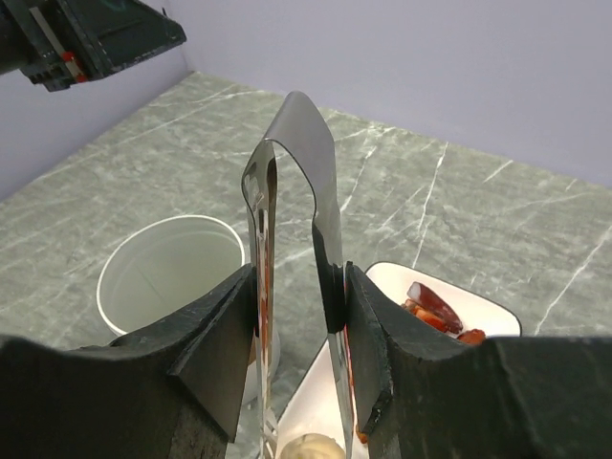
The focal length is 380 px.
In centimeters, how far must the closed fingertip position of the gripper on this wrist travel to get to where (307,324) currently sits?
25.7

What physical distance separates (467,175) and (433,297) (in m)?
0.226

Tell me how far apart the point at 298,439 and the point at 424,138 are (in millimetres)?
445

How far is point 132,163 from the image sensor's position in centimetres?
59.6

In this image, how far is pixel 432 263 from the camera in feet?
1.399

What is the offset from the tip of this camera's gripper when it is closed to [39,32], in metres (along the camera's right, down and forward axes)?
(-0.172, -0.145, 0.092)

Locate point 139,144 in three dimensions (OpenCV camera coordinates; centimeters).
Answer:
(-29.2, -13.9, 62.9)

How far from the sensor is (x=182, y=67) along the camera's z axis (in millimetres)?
786

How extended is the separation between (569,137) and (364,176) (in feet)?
0.854

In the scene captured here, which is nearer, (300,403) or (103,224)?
(300,403)

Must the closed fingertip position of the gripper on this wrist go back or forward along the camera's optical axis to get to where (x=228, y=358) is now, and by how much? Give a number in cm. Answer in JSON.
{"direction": "back", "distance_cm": 4.8}

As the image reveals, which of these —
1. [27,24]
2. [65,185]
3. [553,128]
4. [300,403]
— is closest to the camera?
[27,24]

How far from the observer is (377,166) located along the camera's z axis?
1.766ft

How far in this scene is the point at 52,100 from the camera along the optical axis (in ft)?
1.969

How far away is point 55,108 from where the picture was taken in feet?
1.998

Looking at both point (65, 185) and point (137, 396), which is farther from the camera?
point (65, 185)

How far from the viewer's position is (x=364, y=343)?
9.0 centimetres

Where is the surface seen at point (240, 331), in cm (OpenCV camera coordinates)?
(-2.2, 3.2, 11.6)

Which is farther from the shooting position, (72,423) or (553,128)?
(553,128)

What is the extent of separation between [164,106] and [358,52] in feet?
1.230

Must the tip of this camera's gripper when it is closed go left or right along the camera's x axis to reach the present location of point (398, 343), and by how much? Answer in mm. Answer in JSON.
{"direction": "right", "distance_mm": 22}

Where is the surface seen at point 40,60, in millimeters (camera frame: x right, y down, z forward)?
(-184, -113, 251)

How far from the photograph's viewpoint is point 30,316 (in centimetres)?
42.9

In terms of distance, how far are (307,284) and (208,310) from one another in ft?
1.085

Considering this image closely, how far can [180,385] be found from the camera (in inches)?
2.63

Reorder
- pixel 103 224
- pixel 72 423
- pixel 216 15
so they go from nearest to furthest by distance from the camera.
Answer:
1. pixel 72 423
2. pixel 103 224
3. pixel 216 15

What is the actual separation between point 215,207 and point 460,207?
0.323 metres
